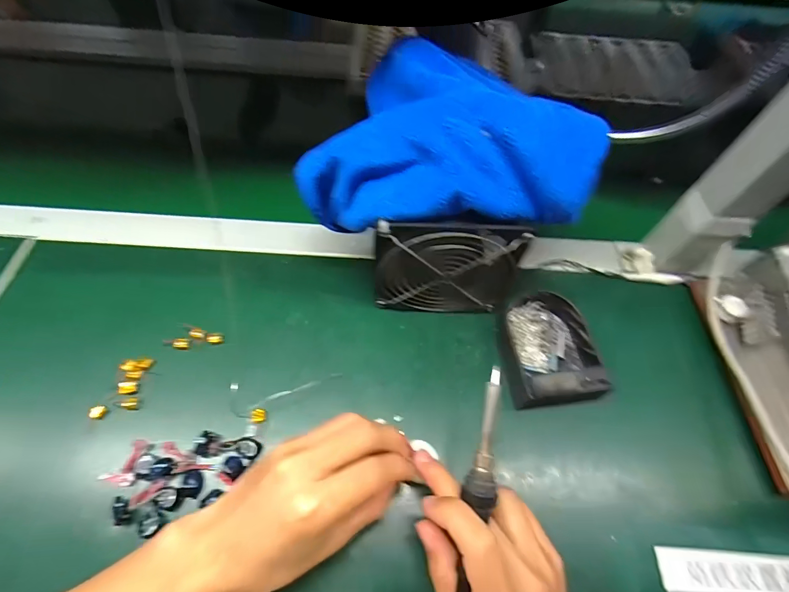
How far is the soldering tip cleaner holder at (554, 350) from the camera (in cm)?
34.8
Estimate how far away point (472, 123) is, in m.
0.242
